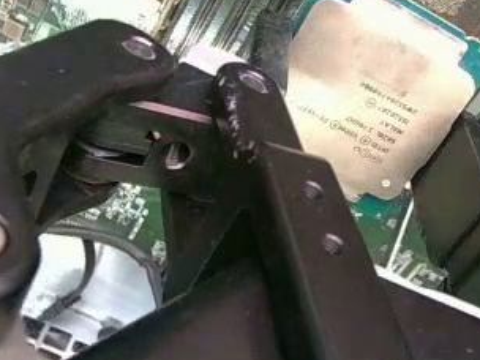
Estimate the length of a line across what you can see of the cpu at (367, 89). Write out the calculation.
Actual size ≈ 4.2 cm
Opposite edges: (293, 42), (442, 137)
Size in pixels = √((442 − 293)² + (137 − 42)²) = 177 px
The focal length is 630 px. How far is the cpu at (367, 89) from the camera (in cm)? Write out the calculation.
Depth = focal length × actual size ÷ size in pixels = 630 × 4.2 ÷ 177 = 14.9 cm
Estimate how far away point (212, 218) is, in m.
0.10
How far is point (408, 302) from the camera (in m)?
0.09
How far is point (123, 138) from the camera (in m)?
0.10
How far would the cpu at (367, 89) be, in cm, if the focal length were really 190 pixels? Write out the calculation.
Depth = focal length × actual size ÷ size in pixels = 190 × 4.2 ÷ 177 = 4.5 cm
